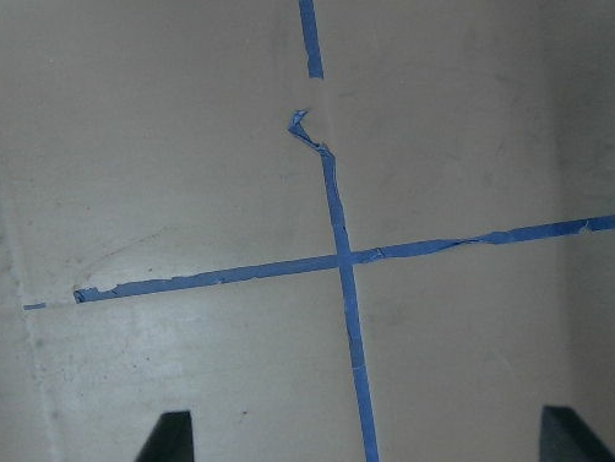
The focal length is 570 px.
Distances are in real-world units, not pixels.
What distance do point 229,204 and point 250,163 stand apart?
3.4cm

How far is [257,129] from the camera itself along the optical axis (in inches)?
16.29

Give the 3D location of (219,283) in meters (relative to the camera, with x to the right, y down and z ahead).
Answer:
(-0.067, 0.040, 0.435)

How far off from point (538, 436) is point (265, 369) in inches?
8.57

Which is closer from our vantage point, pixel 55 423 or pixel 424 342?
pixel 424 342

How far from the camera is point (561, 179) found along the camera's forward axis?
405mm

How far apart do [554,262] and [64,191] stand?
37.0 centimetres

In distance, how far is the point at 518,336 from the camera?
426 millimetres

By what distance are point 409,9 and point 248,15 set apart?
115 mm

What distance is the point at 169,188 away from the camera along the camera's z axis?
42.5 centimetres

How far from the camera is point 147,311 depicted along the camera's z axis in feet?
1.451

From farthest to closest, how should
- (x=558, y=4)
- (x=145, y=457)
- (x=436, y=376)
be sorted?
(x=436, y=376), (x=558, y=4), (x=145, y=457)

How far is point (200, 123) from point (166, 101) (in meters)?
0.030

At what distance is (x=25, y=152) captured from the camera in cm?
42.8

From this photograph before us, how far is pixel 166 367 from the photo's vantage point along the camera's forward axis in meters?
0.448

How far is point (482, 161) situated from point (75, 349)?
343 mm

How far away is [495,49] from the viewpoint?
15.47 inches

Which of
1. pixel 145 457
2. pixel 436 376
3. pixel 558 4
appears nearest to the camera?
pixel 145 457

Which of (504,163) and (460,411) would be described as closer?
(504,163)

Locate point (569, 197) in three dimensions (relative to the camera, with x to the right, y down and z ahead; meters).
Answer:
(0.191, -0.024, 0.406)

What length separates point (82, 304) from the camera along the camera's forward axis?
44.4 cm

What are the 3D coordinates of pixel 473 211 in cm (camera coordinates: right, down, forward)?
(12.2, -1.4, 41.3)

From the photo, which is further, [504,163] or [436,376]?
[436,376]
